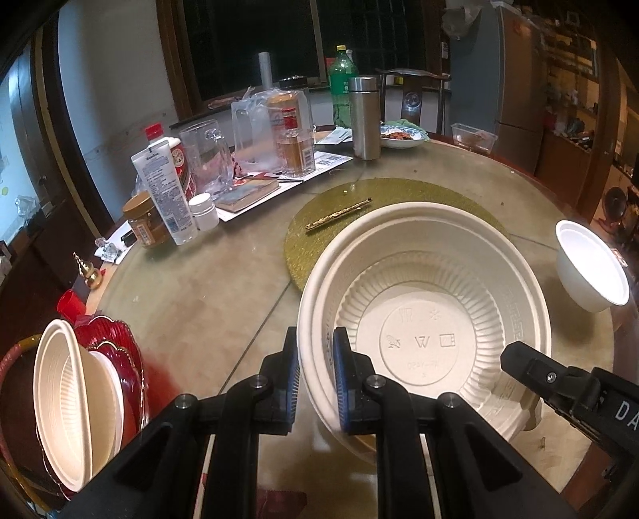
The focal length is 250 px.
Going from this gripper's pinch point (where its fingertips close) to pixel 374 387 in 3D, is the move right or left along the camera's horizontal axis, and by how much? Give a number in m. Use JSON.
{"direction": "right", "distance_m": 0.019}

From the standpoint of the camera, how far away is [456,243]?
0.137 meters

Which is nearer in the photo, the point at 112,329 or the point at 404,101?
the point at 112,329

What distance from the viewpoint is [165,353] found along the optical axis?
228 mm

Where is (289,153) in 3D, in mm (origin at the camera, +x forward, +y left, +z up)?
(406, 48, 208)

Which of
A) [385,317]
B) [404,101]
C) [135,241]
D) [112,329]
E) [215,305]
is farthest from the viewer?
[404,101]

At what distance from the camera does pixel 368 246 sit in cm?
13.2

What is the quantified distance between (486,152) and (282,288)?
77.1 centimetres

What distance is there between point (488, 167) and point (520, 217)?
9.17 inches

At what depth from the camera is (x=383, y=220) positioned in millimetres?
129

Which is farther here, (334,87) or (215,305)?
(334,87)

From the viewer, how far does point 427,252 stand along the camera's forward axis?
0.481 ft

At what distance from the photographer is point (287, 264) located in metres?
0.280

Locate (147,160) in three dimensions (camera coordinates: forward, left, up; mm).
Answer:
(239, 217, 141)

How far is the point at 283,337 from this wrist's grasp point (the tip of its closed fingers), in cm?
11.5

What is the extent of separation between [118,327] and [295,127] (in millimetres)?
404

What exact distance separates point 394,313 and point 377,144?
438 millimetres

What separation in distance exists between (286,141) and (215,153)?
126mm

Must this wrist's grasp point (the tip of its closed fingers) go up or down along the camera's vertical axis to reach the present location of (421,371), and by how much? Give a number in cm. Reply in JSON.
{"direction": "down", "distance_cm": 2.5}

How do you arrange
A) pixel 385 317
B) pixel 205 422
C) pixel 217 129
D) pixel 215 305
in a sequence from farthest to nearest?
pixel 217 129 → pixel 215 305 → pixel 385 317 → pixel 205 422

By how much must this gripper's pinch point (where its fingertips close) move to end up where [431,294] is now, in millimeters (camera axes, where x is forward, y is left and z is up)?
(21, -77, 19)

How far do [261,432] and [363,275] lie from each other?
10.2 centimetres

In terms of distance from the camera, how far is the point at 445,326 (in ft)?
0.459

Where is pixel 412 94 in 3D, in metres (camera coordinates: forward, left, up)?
(1.031, -0.531, 0.969)

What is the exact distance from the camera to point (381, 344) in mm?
136

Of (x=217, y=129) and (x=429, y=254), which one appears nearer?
(x=429, y=254)

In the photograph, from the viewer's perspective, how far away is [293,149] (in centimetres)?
39.9
